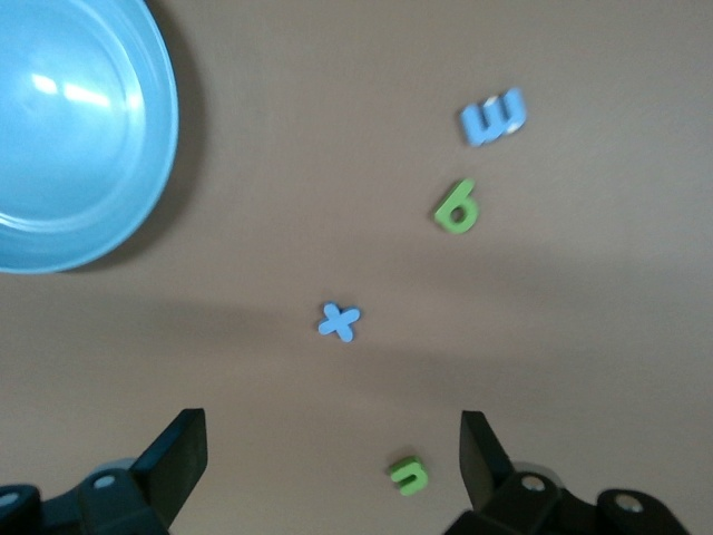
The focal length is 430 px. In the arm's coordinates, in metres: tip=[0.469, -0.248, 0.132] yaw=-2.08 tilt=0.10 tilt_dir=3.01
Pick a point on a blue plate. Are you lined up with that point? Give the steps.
Blue plate: pixel (67, 134)
Where the gripper would land: (337, 329)
Gap right in the image ≈ -0.162 m
Gap up in the image ≈ 0.130 m
Image right, in the arm's axes = (cos(yaw), sin(yaw)) = (cos(-2.08), sin(-2.08)) = (-0.487, -0.873)
Image up, in the arm's axes = (-sin(yaw), cos(yaw)) = (0.873, -0.487)
Move = gap right * image right + gap up * image up = -0.162 * (-0.487, -0.873) + 0.130 * (0.873, -0.487) = (0.192, 0.078) m
Target = tip + move = (0.469, -0.248) + (0.192, 0.078) = (0.661, -0.170) m
Distance to move = sqrt(0.192^2 + 0.078^2) = 0.207 m
Lined up (within 0.02 m)? 0.207 >= 0.02, so no
